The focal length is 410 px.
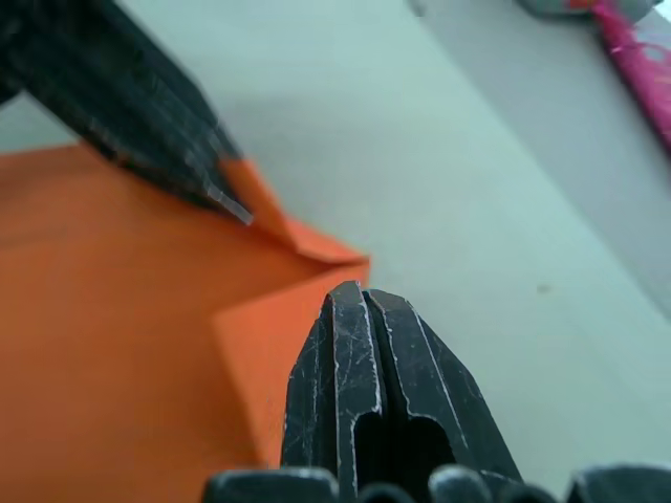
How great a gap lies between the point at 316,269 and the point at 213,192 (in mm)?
42

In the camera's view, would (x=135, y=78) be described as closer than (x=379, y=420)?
No

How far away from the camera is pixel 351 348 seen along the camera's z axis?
6.7cm

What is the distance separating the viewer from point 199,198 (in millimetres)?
126

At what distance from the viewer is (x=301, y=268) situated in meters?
0.139

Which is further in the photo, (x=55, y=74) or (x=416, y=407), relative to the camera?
(x=55, y=74)

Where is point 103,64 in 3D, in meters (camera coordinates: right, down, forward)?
(-0.061, -0.048, 0.106)

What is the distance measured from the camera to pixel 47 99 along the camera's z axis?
10.3 cm

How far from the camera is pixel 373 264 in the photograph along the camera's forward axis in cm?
16.8

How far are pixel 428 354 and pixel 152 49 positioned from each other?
0.354 feet

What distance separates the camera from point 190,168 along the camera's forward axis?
0.115m

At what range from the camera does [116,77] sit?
0.107 metres

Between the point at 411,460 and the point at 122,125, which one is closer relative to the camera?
the point at 411,460

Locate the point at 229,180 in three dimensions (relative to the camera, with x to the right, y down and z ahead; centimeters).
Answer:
(-3.2, -2.0, 12.4)

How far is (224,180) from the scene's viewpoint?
12.4 cm

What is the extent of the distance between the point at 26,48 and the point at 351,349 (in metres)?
0.106

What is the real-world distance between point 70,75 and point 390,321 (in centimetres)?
10.0

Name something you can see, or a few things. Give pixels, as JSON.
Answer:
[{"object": "paper", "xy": [105, 315]}]
